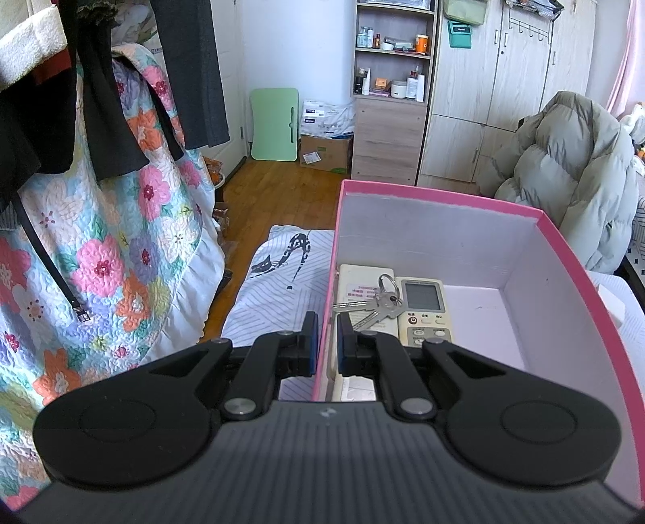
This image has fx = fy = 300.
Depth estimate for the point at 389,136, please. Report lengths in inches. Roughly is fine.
72
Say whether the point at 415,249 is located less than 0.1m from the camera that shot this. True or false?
False
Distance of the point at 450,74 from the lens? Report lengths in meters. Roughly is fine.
1.48
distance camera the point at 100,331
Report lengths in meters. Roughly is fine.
0.61
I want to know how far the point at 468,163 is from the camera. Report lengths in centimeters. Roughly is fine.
180
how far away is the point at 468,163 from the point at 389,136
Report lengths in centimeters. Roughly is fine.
57
